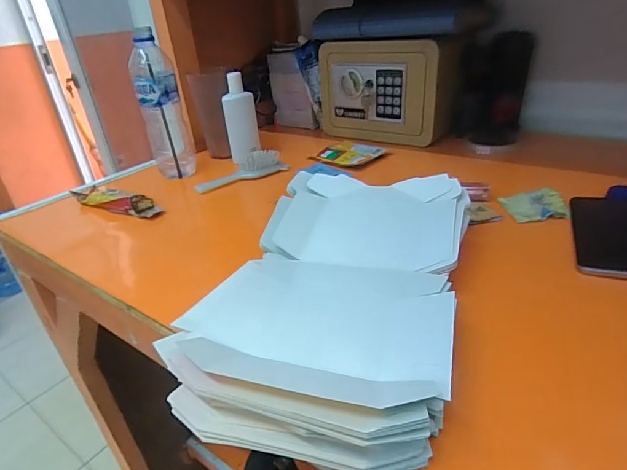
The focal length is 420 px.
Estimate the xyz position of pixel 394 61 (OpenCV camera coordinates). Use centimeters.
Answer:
(13.4, -28.4, 70.3)

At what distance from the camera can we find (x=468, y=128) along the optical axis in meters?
0.746

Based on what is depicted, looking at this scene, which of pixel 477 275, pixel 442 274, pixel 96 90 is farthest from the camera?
pixel 96 90

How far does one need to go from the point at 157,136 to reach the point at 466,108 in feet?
1.760

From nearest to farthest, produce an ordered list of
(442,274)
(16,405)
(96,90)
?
(442,274) → (16,405) → (96,90)

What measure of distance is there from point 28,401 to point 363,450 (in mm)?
1559

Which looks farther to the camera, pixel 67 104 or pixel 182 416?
pixel 67 104

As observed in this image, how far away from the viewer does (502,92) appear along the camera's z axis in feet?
2.285

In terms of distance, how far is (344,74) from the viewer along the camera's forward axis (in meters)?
0.765

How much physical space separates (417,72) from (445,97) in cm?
10.3

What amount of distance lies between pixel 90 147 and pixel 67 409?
4.376 ft

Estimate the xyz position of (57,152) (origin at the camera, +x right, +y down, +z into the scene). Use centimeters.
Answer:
(-123.5, -39.7, 203.8)

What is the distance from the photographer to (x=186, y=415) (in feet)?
0.906

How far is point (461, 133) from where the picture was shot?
76.3 centimetres

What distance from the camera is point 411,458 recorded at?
0.779 ft

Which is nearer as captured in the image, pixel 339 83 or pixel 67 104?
pixel 339 83

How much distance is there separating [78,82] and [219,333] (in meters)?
1.906

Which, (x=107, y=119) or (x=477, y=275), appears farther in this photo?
(x=107, y=119)

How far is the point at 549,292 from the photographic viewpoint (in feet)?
1.288

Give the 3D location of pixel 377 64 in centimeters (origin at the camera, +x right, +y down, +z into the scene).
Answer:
(10.9, -28.7, 72.2)

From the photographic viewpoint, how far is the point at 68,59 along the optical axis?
1.778 m

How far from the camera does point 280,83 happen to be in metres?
0.911

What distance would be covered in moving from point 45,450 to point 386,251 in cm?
131.6
